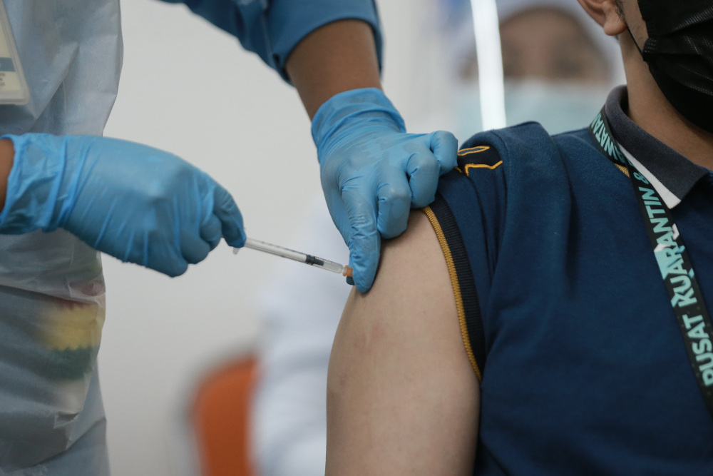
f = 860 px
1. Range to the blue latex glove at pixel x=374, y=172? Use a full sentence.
In this image, the depth of the blue latex glove at pixel x=374, y=172 is roughly 75.8 centimetres.
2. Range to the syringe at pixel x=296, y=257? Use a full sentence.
In this image, the depth of the syringe at pixel x=296, y=257 is roughly 77.9 centimetres.
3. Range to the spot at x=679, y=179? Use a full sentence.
In this image, the depth of the spot at x=679, y=179 is roughly 67.4 centimetres.
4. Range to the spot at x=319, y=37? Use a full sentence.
In this image, the depth of the spot at x=319, y=37 is roughly 88.8 centimetres.
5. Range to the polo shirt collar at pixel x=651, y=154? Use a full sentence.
In this image, the depth of the polo shirt collar at pixel x=651, y=154 is roughly 69.4 centimetres.
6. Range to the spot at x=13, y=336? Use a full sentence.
In this image, the depth of the spot at x=13, y=336 is roughly 75.4 centimetres.
